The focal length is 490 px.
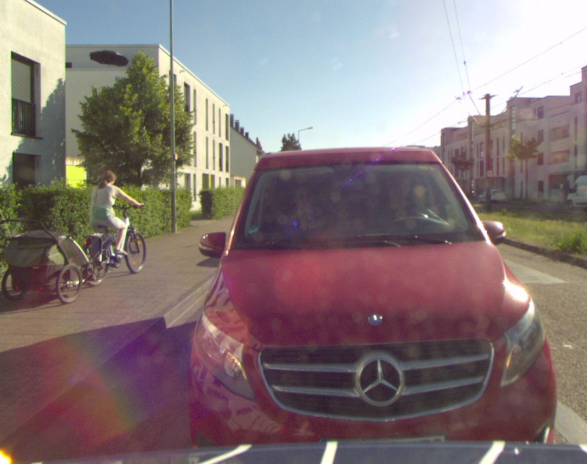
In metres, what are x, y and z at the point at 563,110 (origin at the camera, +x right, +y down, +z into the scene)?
(32.23, -14.39, 54.90)

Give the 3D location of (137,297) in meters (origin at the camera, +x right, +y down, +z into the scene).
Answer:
(-2.27, 0.95, 7.67)

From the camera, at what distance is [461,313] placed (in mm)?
2405

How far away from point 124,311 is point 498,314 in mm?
5510

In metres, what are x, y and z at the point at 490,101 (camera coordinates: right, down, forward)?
(12.06, -7.88, 28.40)

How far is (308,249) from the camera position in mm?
4082

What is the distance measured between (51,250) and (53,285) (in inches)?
17.3

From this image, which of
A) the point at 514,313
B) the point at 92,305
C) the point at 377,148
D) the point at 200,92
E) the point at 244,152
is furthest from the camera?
the point at 377,148

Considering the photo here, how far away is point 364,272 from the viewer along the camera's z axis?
286 centimetres

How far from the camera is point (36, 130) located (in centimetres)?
1570

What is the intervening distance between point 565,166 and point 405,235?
2231 inches

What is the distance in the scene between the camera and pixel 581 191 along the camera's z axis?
32060mm

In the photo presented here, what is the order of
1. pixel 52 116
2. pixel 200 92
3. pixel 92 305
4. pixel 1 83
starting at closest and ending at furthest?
pixel 92 305 < pixel 1 83 < pixel 52 116 < pixel 200 92

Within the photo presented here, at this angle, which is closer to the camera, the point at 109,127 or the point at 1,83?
the point at 1,83

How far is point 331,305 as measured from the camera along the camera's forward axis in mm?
2485

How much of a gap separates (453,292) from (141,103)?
57.8 feet

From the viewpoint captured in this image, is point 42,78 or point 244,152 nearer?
point 42,78

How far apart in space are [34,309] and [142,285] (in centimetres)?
197

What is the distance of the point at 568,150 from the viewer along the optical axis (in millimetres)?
54276

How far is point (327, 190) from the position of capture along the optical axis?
11.8 feet

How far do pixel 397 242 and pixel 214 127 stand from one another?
121 ft

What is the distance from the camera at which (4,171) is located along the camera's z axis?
14.1 metres
